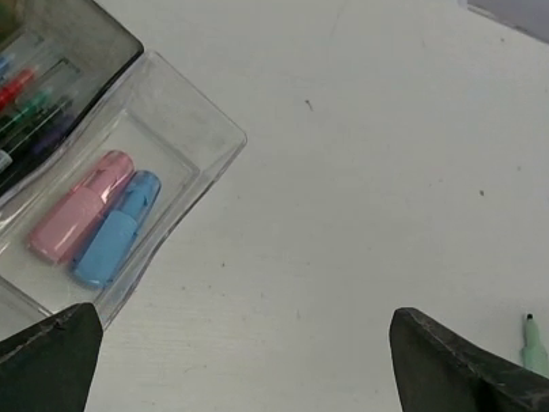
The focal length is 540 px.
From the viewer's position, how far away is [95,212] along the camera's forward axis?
328 millimetres

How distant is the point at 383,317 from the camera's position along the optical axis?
0.43 meters

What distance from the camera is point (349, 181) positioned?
0.46 metres

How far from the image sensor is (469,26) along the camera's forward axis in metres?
0.61

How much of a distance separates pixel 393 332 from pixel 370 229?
309 mm

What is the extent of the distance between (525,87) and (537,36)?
0.12 m

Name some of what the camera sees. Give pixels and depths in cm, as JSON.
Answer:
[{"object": "pink marker", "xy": [79, 206], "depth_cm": 32.4}, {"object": "blue marker", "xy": [118, 229], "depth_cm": 32.8}]

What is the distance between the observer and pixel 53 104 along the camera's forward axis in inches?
13.36

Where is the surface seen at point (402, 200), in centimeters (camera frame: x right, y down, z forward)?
(11.4, -0.4, 47.9)

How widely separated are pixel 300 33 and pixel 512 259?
0.980 feet

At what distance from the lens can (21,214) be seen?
31.9 cm

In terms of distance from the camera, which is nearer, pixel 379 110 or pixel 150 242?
pixel 150 242

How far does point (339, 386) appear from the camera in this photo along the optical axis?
1.286ft

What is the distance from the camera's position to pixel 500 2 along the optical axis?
65.8 cm

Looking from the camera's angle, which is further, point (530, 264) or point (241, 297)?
point (530, 264)

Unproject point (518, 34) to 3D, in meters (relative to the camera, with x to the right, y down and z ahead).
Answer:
(0.286, -0.200, 0.651)

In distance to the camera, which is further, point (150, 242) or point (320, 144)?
point (320, 144)

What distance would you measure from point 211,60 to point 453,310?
0.30 m
